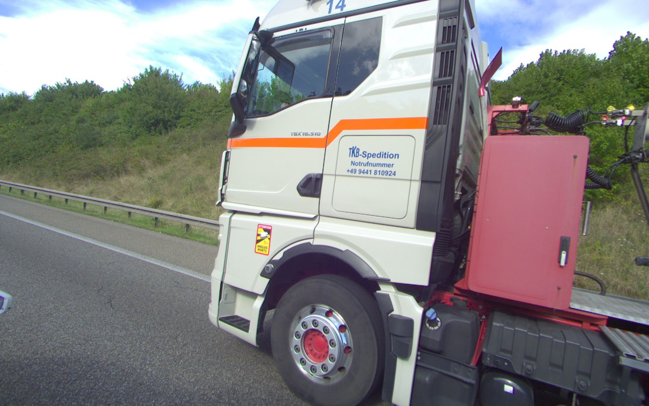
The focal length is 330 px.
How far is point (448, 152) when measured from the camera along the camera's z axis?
2173 millimetres

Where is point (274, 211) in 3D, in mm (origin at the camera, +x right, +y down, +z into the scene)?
(-437, -4, 2859)

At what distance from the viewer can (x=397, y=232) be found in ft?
7.70

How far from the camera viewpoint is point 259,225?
9.68ft

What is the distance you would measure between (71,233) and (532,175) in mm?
10974

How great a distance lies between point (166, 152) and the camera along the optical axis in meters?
27.0

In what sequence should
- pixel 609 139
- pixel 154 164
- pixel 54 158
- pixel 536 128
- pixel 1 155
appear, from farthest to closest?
1. pixel 1 155
2. pixel 54 158
3. pixel 154 164
4. pixel 536 128
5. pixel 609 139

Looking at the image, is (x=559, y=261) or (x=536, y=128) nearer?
(x=559, y=261)

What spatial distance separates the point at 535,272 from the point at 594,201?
21.2 inches

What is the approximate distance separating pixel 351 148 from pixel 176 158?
27.1 metres

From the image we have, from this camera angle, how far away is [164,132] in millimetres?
34510

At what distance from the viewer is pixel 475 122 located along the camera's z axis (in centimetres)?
212

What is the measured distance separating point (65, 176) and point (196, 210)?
620 inches

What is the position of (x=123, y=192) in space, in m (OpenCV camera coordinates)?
(-13.11, -1.20, 21.62)

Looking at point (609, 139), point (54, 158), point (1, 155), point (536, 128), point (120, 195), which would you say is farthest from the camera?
point (1, 155)

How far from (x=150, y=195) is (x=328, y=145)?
2084cm

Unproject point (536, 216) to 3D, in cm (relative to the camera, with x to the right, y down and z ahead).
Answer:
(138, 3, 218)

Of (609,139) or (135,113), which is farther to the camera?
(135,113)

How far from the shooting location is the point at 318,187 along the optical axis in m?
2.67

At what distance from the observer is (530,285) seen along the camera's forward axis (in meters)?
2.15

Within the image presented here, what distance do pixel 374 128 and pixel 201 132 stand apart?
32.2 meters

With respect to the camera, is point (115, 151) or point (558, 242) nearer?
point (558, 242)

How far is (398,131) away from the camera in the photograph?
7.77 feet
